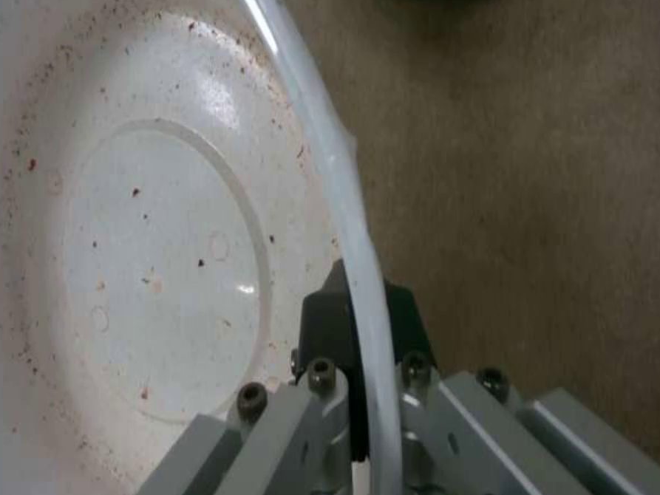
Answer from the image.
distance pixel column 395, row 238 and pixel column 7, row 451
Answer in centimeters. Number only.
68.1
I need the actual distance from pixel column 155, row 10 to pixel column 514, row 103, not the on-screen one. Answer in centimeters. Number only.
65.3
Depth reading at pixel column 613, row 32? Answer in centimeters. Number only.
58.7
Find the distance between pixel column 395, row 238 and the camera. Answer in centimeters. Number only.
77.9
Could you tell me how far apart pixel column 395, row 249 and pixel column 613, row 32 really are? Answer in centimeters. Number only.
45.0
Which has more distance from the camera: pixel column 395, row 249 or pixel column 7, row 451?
pixel column 395, row 249
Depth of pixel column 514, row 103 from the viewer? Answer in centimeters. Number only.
65.5
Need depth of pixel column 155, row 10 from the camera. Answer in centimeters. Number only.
15.6
